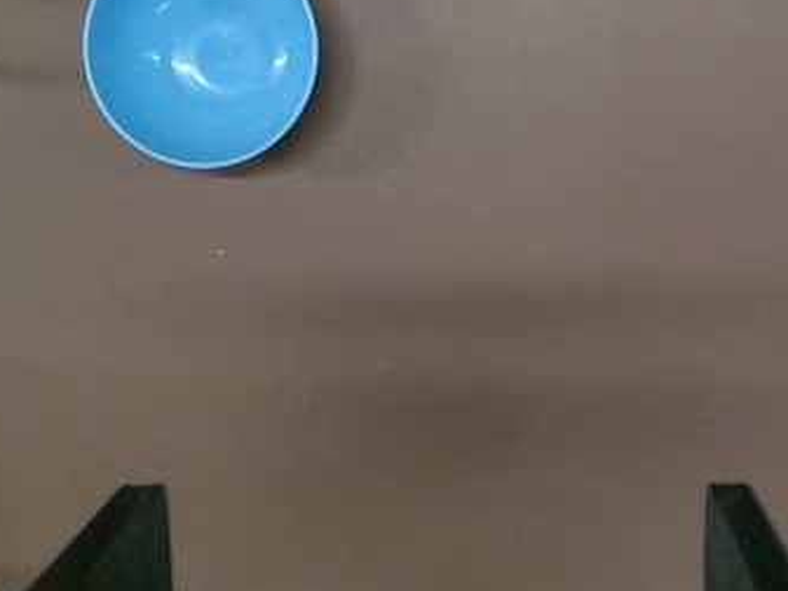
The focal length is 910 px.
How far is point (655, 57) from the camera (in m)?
0.549
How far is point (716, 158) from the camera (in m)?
0.551
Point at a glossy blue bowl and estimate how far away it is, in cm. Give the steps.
Position in the image: (200, 31)
Endpoints: (83, 48), (317, 48)
Apparent size = 317 - 83 = 234 px
Physical size ≈ 13.3 cm
Distance from the camera = focal length · physical size / apparent size = 910 · 13.3 / 234 = 51.7 cm
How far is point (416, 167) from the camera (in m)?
0.558
